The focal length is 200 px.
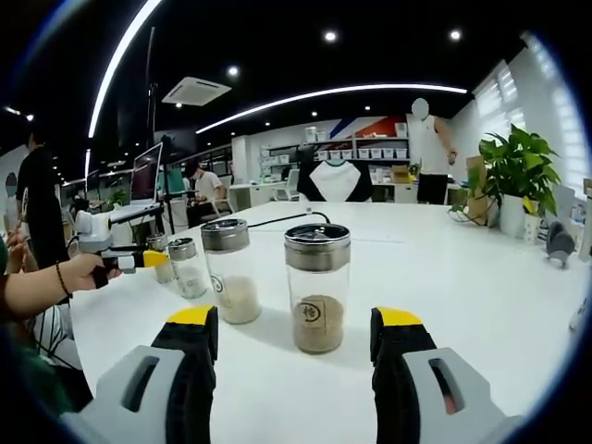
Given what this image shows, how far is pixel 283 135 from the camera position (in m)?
5.589

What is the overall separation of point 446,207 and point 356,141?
439.1 cm

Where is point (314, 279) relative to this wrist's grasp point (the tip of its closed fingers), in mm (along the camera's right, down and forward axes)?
(4, -12, 15)

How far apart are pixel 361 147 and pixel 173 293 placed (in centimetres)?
512.5

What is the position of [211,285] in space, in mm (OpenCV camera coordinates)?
(-142, 109, 302)

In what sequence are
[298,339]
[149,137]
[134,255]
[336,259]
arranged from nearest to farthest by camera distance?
[336,259] < [298,339] < [134,255] < [149,137]

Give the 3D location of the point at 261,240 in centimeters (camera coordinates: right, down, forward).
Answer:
(-9.0, 5.0, 53.1)

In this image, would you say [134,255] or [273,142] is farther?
[273,142]

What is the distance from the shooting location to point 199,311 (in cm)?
9.4

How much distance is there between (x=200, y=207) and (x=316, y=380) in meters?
2.395

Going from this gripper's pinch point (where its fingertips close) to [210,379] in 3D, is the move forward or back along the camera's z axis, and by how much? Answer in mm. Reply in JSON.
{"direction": "back", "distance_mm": 67}

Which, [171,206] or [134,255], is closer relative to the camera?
[134,255]

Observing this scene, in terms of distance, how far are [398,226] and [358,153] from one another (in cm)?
455.9

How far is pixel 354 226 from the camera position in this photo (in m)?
0.592

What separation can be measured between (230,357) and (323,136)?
5.497 meters

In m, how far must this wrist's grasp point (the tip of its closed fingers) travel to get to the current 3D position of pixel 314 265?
0.026

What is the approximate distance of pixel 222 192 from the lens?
8.050 ft

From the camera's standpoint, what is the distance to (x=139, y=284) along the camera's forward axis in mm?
287

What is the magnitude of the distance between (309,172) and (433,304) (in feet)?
3.629

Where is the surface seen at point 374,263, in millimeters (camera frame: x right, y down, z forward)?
(151, 78, 342)

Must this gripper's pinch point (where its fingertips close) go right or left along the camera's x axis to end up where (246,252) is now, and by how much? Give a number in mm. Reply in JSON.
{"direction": "left", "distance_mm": 62}

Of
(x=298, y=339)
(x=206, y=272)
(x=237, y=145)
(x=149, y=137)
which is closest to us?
(x=298, y=339)

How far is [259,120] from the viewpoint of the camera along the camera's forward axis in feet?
17.449

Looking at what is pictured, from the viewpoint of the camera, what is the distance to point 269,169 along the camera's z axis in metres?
6.025

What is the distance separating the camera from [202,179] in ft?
7.688

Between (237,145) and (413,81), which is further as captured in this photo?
(237,145)

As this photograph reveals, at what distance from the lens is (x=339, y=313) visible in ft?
0.508
